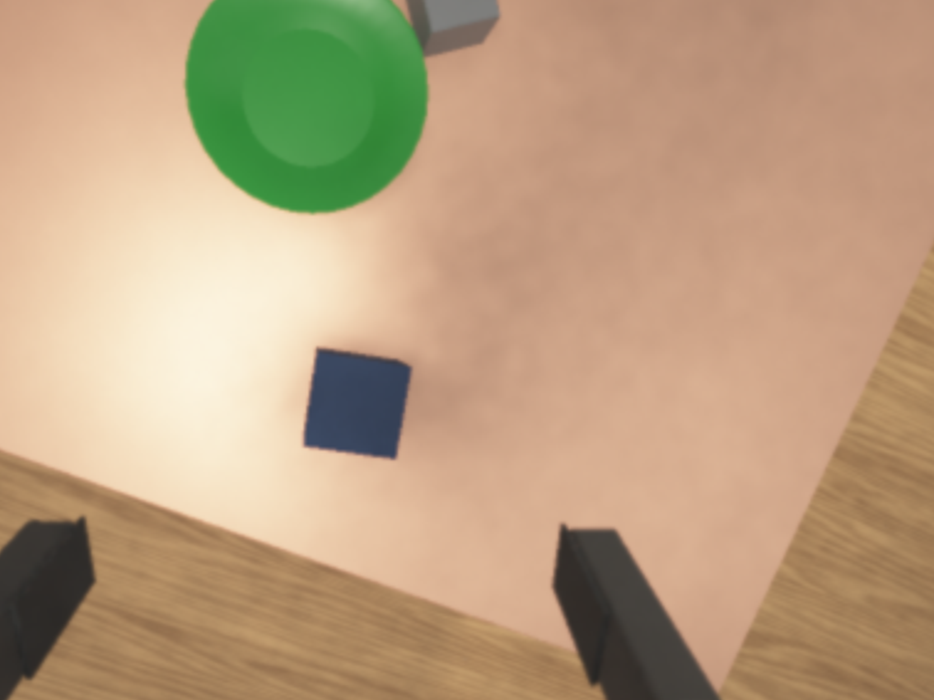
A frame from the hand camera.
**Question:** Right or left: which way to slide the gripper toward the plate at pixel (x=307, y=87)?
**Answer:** Left, I think.

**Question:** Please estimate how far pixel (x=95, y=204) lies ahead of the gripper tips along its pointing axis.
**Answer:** I'd say 34.8 centimeters.

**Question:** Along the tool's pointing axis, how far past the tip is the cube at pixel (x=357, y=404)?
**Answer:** Still 27.4 centimeters.

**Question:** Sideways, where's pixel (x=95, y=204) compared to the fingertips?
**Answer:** Roughly 18.3 centimeters left for pixel (x=95, y=204).

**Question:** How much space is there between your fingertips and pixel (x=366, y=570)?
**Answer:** Estimated at 37.9 centimeters.

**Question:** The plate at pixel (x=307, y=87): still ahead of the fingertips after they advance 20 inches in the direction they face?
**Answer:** no

